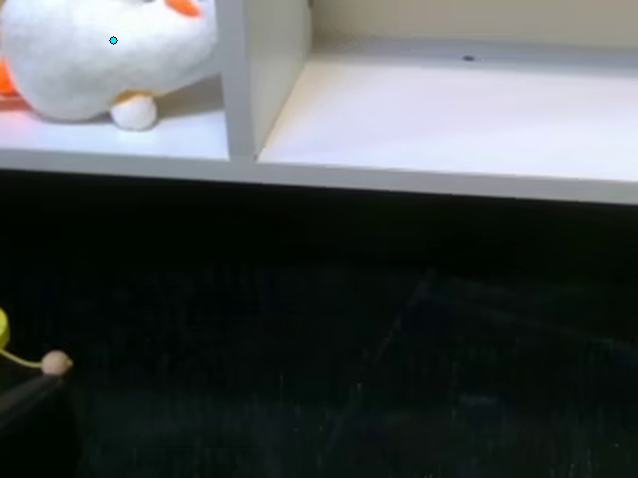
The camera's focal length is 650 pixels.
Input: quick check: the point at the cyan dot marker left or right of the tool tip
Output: left
